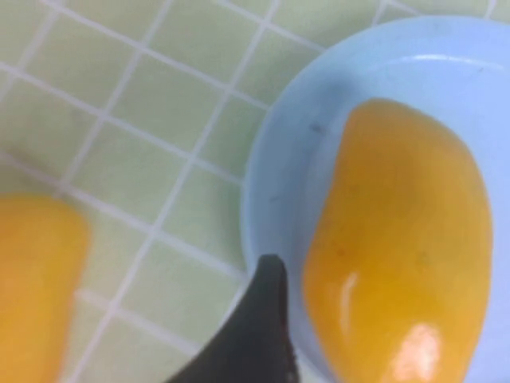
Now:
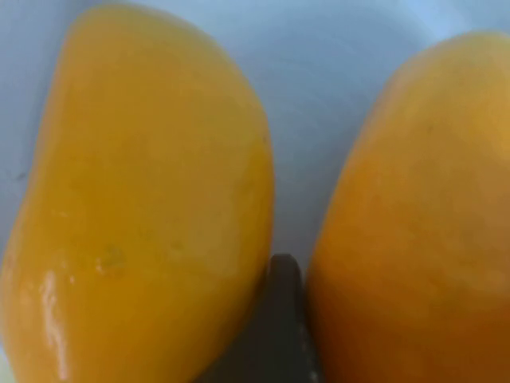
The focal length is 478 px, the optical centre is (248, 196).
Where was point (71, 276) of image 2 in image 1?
[383, 258]
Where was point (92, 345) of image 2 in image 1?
[393, 304]
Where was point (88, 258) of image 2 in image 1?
[395, 249]
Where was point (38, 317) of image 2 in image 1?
[356, 280]
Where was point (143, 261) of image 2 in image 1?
[428, 258]
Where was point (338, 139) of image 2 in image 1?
out of view
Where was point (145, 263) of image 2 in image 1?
[429, 260]
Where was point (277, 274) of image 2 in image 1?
on the gripper
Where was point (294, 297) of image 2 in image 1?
on the gripper
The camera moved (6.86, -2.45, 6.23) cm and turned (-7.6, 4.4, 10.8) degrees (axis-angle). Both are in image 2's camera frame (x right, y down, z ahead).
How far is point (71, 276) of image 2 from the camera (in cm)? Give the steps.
Same point in image 1: (383, 258)
Lens distortion: small
With the camera's turn undone = (383, 258) rotated by (7.6, -4.4, -10.8) degrees = (347, 172)
Parallax in x = 347 - 71 = 276 px
Pixels from centre = 347 - 248 = 99 px
Depth = (focal length · move right - pixels from centre · move ahead) / parallax = (478 · 6.86 - 99 · 6.23) / 276 = (3279.08 - 616.77) / 276 = 2662.31 / 276 = 9.6 cm
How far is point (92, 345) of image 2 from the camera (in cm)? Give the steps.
Same point in image 1: (393, 304)
Lens distortion: small
With the camera's turn undone = (393, 304) rotated by (7.6, -4.4, -10.8) degrees = (363, 213)
Parallax in x = 363 - 92 = 271 px
Pixels from centre = 363 - 248 = 115 px
Depth = (focal length · move right - pixels from centre · move ahead) / parallax = (478 · 6.86 - 115 · 6.23) / 271 = (3279.08 - 716.45) / 271 = 2562.63 / 271 = 9.5 cm
